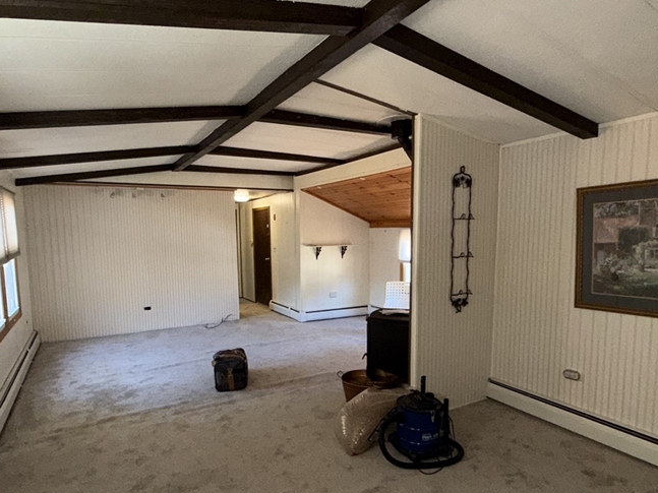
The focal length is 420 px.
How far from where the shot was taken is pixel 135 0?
1.55 meters

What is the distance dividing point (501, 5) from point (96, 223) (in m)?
6.15

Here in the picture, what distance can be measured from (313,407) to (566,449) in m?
2.01

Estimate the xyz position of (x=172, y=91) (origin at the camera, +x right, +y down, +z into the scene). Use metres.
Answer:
(-1.01, -0.98, 2.75)

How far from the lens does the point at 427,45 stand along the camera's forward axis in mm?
2273

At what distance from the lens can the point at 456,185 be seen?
3.64 metres

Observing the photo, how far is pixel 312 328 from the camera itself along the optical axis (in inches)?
265

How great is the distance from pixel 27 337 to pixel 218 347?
2.40 meters

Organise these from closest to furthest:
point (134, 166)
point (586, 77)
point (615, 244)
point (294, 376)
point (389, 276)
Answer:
point (586, 77)
point (615, 244)
point (294, 376)
point (134, 166)
point (389, 276)

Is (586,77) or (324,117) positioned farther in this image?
(324,117)

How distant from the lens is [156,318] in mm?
6731

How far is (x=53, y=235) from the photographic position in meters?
6.01

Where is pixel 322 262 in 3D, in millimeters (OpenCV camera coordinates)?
(-123, 318, 7352)

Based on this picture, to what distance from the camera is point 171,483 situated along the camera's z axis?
8.46ft

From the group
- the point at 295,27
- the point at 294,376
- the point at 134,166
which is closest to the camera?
the point at 295,27

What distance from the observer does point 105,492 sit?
8.12 ft

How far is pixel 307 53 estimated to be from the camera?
2356 mm

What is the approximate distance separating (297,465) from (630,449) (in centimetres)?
236

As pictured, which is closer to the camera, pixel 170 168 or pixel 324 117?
pixel 324 117

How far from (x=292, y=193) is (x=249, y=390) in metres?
3.98

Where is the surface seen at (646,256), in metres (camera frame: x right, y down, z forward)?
(2.15, 0.08, 2.92)

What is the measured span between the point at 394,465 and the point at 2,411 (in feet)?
10.6
